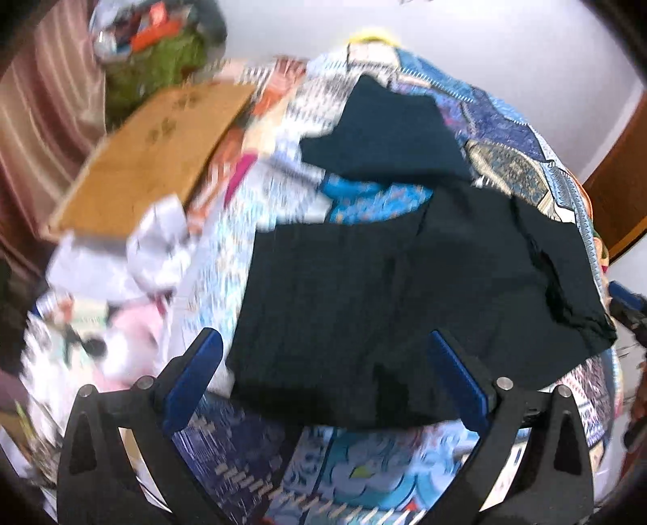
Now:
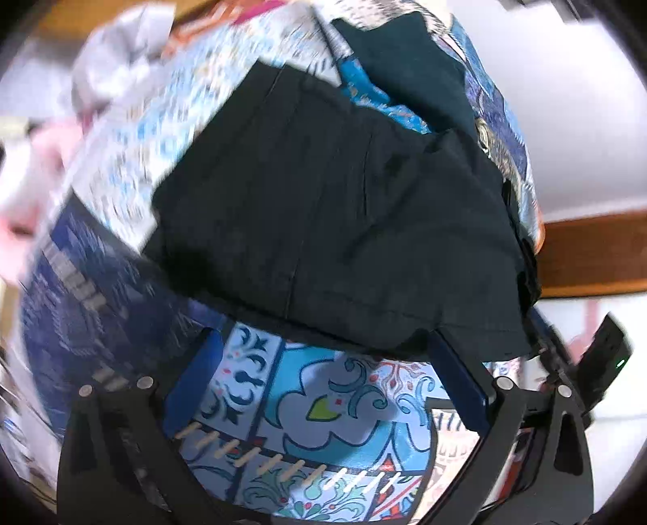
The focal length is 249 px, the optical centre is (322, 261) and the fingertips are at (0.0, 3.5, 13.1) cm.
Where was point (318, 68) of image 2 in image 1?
[305, 205]
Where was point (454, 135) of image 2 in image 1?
[442, 194]
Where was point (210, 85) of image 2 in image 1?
[231, 274]
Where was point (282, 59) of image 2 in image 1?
[274, 217]
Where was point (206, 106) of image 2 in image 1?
[236, 292]
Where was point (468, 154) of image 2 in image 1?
[459, 204]
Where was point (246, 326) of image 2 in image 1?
[311, 425]
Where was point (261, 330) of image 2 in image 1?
[320, 425]
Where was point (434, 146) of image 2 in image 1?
[421, 225]
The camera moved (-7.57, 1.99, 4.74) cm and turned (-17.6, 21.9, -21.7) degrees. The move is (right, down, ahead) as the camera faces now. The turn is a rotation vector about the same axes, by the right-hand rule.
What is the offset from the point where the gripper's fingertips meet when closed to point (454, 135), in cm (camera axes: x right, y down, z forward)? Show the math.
Match in image 1: (442, 194)
Lens distortion: too large to triangulate
Depth by eye: about 21.2 cm
Right of the camera: about 14.0 cm
Down from the camera: about -13.4 cm
Offset = (right, down, depth) - fingertips = (14.0, -13.4, 21.2) - (0.0, 3.5, 13.1) = (14.0, -16.9, 8.1) cm
Is that point where the fingertips would close? no
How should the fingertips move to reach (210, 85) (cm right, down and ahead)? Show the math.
Match in image 1: (231, 274)
Lens distortion: too large to triangulate
Depth by eye: about 12.6 cm
Right of the camera: about -7.8 cm
Down from the camera: about -12.1 cm
Offset = (right, down, depth) - fingertips = (-7.8, -12.1, 12.6) - (0.0, 3.5, 13.1) = (-7.8, -15.6, -0.5) cm
Is that point where the fingertips would close? no
